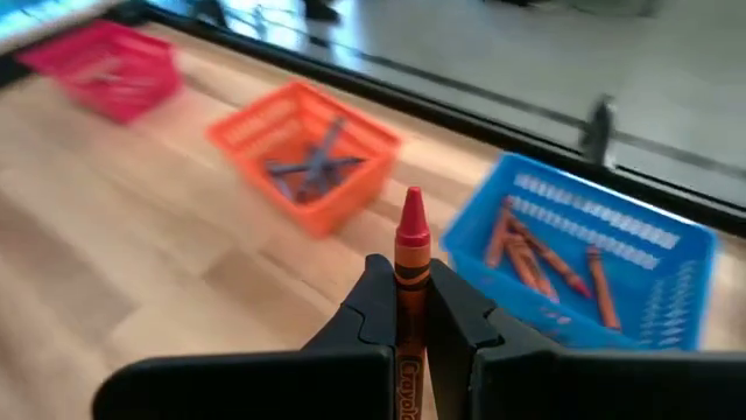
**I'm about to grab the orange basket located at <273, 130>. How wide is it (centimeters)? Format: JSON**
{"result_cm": 15.1}

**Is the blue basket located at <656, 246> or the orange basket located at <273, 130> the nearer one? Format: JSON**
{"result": "blue basket"}

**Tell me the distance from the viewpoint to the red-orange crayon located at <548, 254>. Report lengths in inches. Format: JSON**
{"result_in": 11.9}

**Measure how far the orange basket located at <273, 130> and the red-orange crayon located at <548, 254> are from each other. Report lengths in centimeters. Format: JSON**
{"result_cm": 28.8}

